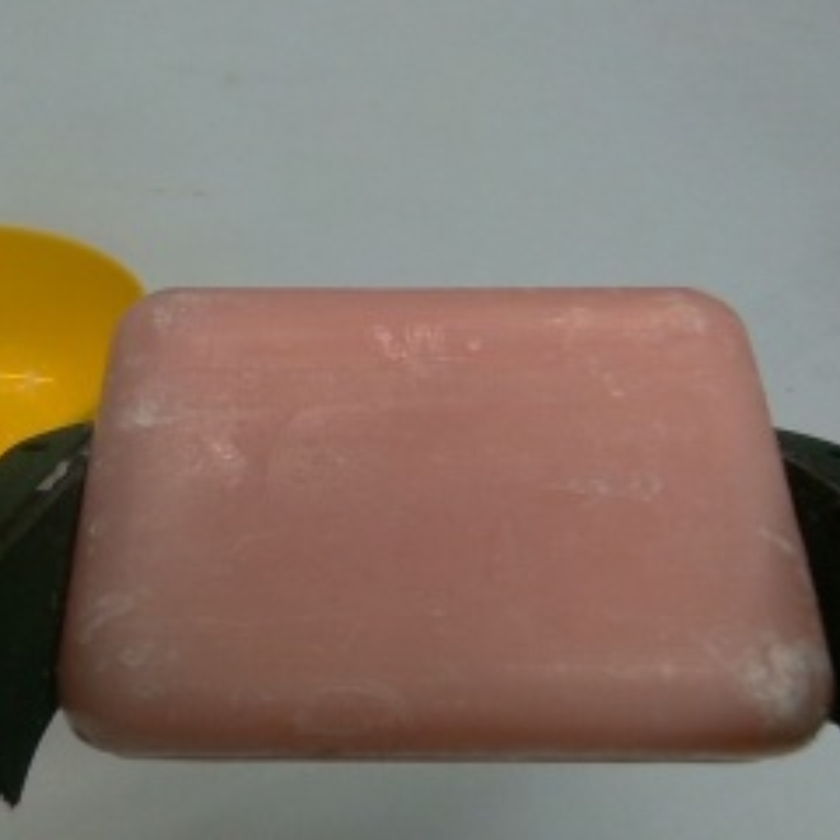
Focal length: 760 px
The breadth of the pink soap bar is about four centimetres.
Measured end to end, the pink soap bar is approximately seven centimetres.
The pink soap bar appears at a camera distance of seven centimetres.
